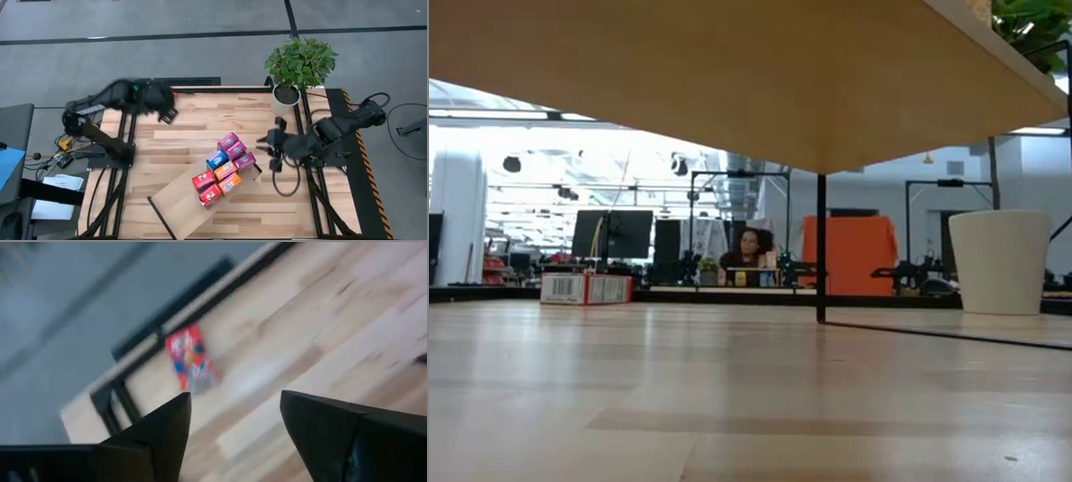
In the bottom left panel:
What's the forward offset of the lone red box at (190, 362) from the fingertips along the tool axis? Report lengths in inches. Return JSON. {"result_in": 12.0}
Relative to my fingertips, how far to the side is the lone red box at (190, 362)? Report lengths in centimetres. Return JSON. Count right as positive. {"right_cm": -6.0}
